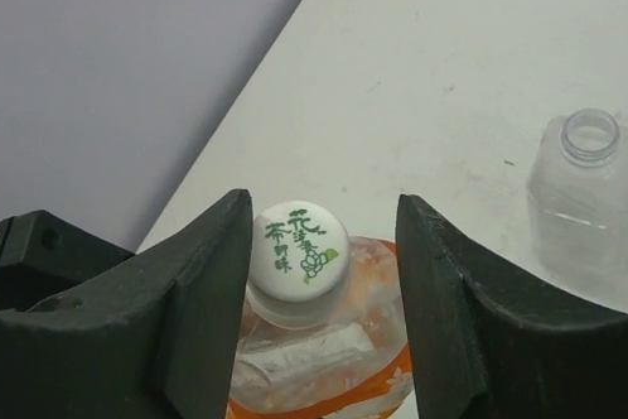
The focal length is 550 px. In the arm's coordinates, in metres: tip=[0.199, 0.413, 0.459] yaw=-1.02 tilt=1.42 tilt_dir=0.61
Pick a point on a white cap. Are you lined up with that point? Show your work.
White cap: at (302, 249)
Where the gripper would land if lowered vertically: (330, 212)
Error right in the image ≈ -0.008 m
Error up in the image ≈ -0.011 m
Image right, in the arm's axes = (cos(yaw), sin(yaw)) = (cos(-1.02), sin(-1.02)) = (0.523, -0.852)
Image up, in the arm's axes = (-sin(yaw), cos(yaw)) = (0.852, 0.523)
Move = error right · image right + error up · image up = -0.008 · (0.523, -0.852) + (-0.011) · (0.852, 0.523) = (-0.014, 0.001) m
New position = tip + move = (0.199, 0.413) + (-0.014, 0.001) = (0.185, 0.414) m
Length of the move = √((-0.014)² + 0.001²) = 0.014 m
Lined up (within 0.02 m)? 0.014 < 0.02, so yes
